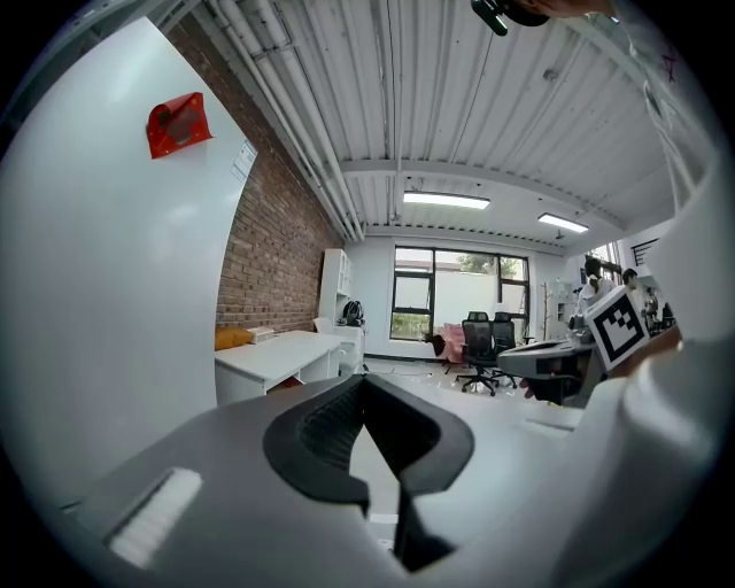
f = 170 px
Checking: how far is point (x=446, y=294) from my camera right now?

around 377.5 centimetres

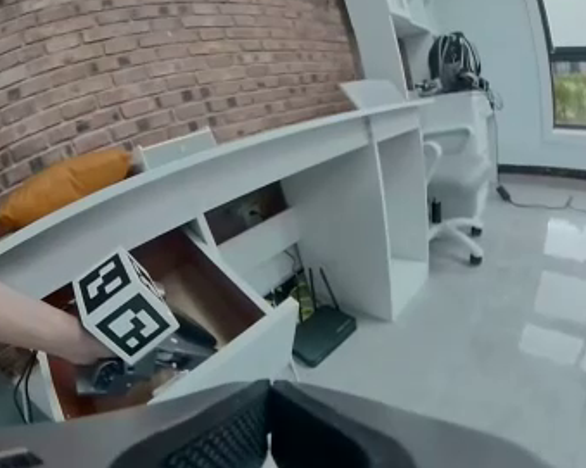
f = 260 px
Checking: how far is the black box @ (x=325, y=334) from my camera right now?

around 88.8 centimetres

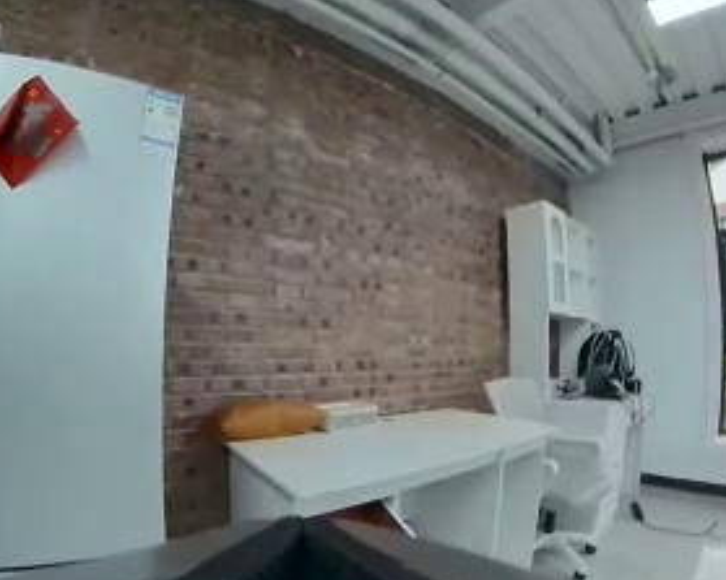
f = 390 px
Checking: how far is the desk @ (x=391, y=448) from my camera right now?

around 116.3 centimetres

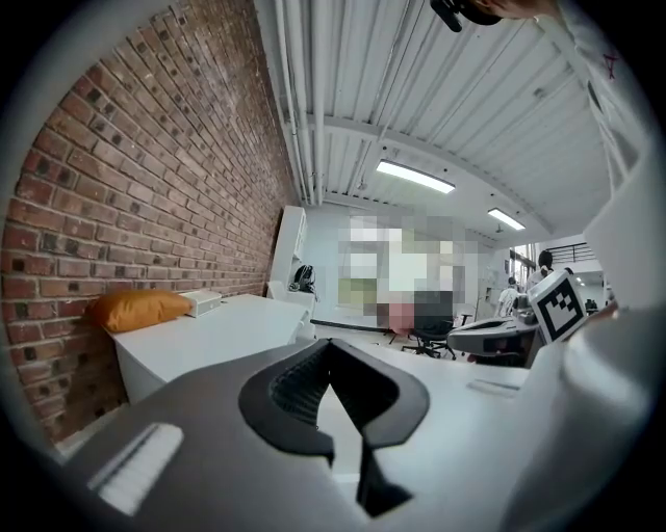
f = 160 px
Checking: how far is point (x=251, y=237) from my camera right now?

around 138.5 centimetres

